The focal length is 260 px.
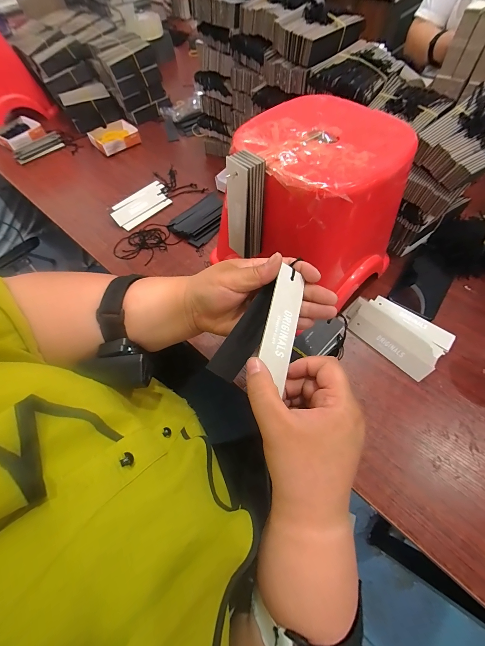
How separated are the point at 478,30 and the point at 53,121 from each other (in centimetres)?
110.8

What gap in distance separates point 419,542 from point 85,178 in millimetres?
962

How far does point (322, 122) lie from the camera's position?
333mm

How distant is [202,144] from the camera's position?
73.5 centimetres

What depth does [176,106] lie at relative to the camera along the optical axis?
0.81 metres

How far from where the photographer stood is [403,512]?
0.987 ft

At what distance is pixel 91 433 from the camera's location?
191 millimetres

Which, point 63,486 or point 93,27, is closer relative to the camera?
point 63,486

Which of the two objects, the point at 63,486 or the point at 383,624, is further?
the point at 383,624

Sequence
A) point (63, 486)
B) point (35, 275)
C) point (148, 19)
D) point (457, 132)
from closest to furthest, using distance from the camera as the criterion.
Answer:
point (63, 486)
point (35, 275)
point (457, 132)
point (148, 19)

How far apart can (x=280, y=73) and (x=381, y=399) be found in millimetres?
574

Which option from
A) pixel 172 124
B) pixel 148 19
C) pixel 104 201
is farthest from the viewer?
pixel 148 19

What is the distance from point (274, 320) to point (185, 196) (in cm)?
52.7

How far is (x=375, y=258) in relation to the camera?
407 millimetres

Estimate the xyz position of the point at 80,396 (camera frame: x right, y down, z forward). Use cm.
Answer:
(-13.6, 6.2, 21.6)

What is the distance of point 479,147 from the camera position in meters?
0.35

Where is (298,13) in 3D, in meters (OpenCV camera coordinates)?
(0.095, -0.527, 0.436)

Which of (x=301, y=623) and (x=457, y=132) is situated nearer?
(x=301, y=623)

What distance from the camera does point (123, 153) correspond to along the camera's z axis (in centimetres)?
71.6

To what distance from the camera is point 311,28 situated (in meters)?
0.41

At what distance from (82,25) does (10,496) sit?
1316 millimetres

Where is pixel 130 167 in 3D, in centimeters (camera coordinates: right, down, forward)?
(-30.1, -41.8, 68.8)

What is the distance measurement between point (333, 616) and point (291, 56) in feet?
2.29
